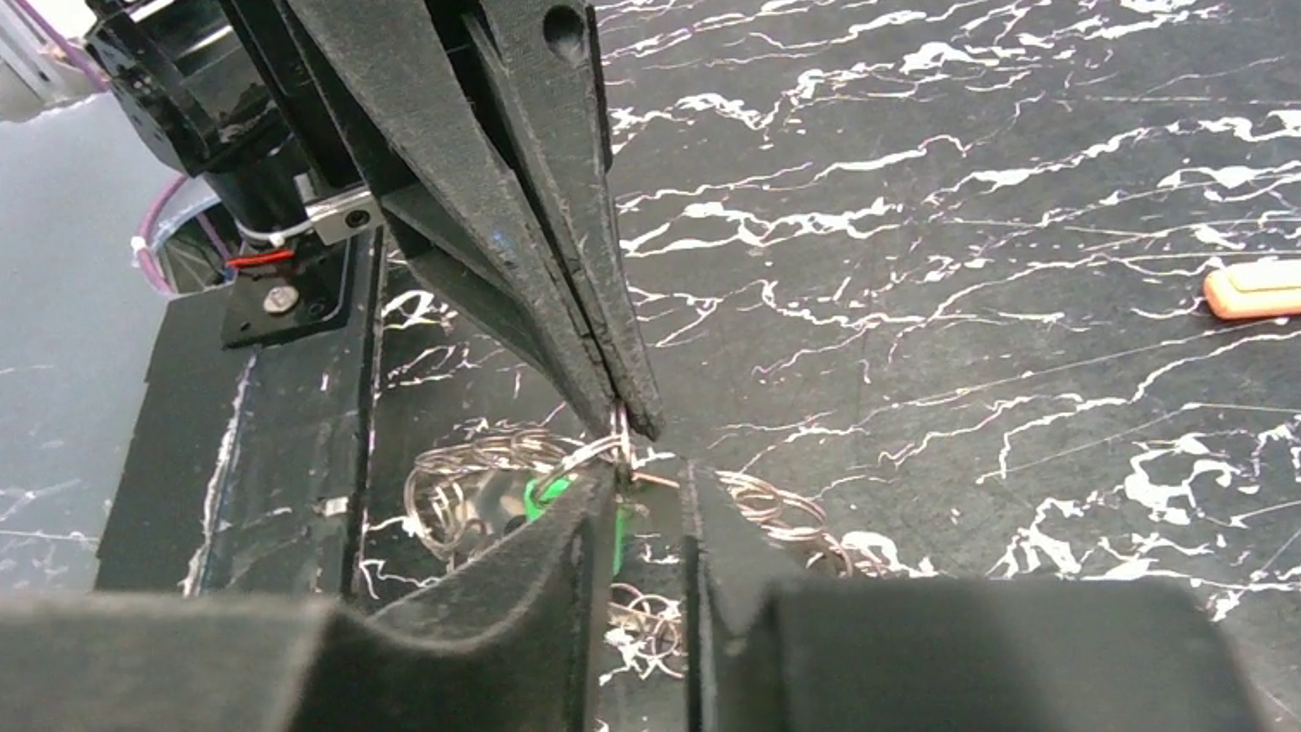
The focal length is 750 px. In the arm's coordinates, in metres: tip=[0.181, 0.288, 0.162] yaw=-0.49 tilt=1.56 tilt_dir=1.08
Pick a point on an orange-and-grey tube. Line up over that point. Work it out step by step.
Orange-and-grey tube: at (1274, 287)
Spot straight below the gripper: (719, 700)
Offset right in the picture ≈ 0.244 m
Offset up in the picture ≈ 0.146 m
Picture right, in the arm's axes = (cos(yaw), sin(yaw)) = (cos(-0.49), sin(-0.49)) = (0.882, -0.471)
Picture up, in the arm's axes = (-sin(yaw), cos(yaw)) = (0.471, 0.882)
Move = offset right × picture right + offset up × picture up = 0.244 × (0.882, -0.471) + 0.146 × (0.471, 0.882) = (0.284, 0.014) m
Target = tip + move = (0.181, 0.288) + (0.284, 0.014) = (0.465, 0.302) m
Distance to move = √(0.284² + 0.014²) = 0.284 m
Lined up already (within 0.02 m)? 0.284 ≥ 0.02, so no
